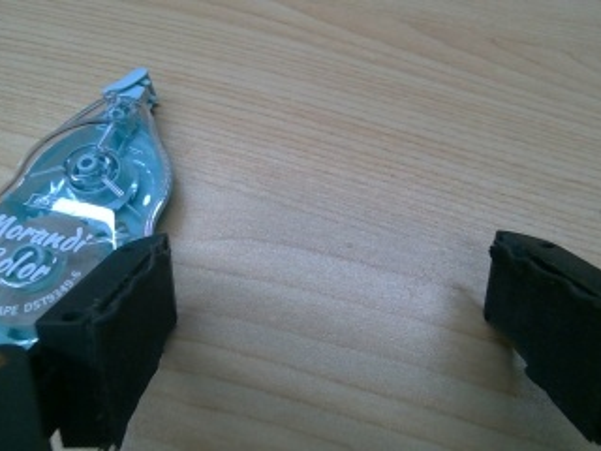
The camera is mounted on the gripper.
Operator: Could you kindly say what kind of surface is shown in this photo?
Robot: It is a light-coloured surface with a wood-grain pattern.
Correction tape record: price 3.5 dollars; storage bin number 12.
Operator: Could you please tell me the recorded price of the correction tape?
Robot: The recorded price of the correction tape is 3.5 dollars.
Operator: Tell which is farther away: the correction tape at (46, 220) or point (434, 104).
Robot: point (434, 104)
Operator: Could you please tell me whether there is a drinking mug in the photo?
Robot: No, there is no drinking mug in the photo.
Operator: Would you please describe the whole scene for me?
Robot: A translucent blue-teal correction tape dispenser with white lettering lies on the left side of a light wood-grain surface. Two black gripper fingers reach in from the lower left and the right, with nothing held between them.
